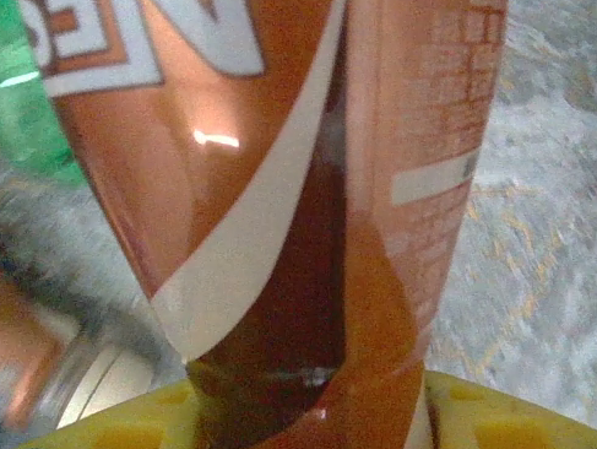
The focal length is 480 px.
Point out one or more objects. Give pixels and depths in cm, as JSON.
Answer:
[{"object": "orange-brown labelled plastic bottle", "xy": [288, 169], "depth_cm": 5.0}]

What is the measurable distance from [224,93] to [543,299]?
0.150 m

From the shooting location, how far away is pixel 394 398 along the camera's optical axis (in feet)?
0.207

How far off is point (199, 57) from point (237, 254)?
0.83 inches

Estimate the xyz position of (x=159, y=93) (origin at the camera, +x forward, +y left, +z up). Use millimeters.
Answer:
(49, 14, 13)

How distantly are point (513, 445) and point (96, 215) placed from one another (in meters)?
0.157

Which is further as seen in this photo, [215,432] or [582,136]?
[582,136]

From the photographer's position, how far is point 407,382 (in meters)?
0.064

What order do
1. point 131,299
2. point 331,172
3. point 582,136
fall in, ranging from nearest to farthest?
point 331,172
point 582,136
point 131,299

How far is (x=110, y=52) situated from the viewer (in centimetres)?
4.9

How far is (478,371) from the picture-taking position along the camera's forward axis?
0.164 meters

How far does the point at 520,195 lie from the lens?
159 millimetres

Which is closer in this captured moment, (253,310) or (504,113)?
(253,310)

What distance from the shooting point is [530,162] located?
0.158m

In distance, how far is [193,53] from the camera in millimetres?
47

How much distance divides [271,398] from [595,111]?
0.498 ft

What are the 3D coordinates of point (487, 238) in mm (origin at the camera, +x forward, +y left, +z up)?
(162, -65, -5)

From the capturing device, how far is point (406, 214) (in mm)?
55
